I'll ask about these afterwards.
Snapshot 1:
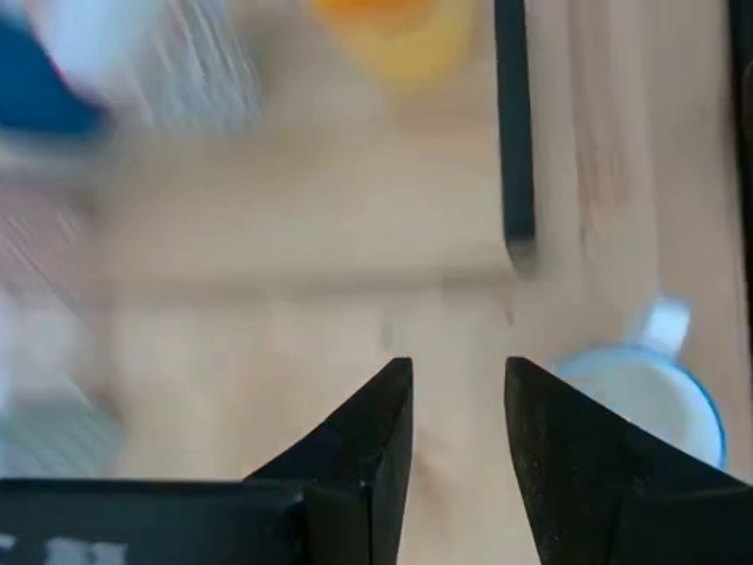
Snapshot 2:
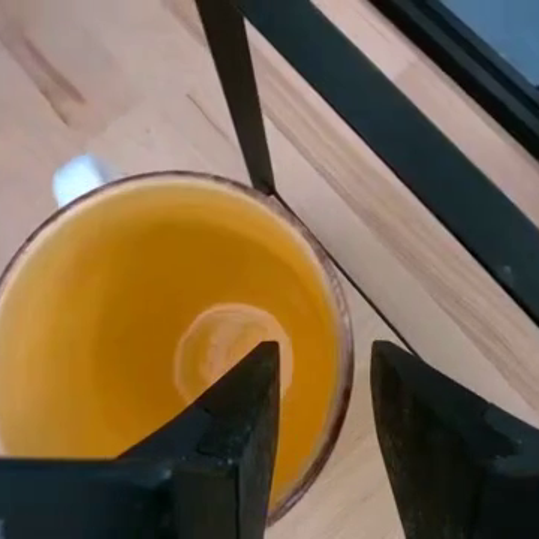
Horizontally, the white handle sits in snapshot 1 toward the right.
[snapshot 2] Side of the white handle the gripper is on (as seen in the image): right
